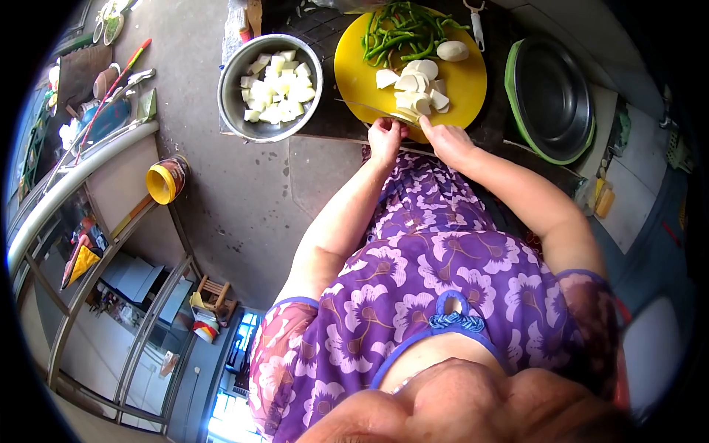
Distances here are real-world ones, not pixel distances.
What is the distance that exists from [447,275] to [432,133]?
27.8 cm

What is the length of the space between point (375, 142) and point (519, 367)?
417 millimetres

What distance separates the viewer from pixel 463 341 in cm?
17.5

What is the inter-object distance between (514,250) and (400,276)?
4.91 inches

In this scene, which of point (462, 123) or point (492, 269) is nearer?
point (492, 269)

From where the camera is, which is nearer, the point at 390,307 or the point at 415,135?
the point at 390,307

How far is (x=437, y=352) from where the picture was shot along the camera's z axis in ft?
0.570

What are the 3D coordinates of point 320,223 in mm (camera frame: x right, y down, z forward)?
(-61, -4, 380)

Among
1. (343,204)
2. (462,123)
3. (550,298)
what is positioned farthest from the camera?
(462,123)

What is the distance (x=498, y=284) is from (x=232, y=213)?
1948 millimetres

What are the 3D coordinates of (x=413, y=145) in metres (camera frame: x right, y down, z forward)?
(0.136, -0.193, 0.511)

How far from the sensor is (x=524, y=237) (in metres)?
0.307

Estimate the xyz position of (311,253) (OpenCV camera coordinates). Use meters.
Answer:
(-0.070, 0.043, 0.351)

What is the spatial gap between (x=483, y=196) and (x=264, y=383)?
1.489 ft

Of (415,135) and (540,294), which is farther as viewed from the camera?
(415,135)

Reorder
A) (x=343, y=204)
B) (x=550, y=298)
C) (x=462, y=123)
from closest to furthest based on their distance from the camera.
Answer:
(x=550, y=298)
(x=343, y=204)
(x=462, y=123)

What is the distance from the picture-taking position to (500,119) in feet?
1.522

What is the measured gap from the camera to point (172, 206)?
163.3cm

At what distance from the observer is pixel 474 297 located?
0.184 m

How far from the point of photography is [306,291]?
0.254m

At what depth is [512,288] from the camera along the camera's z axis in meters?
0.166

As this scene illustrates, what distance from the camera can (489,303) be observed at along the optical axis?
172 millimetres

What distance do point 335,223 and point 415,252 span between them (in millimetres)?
177
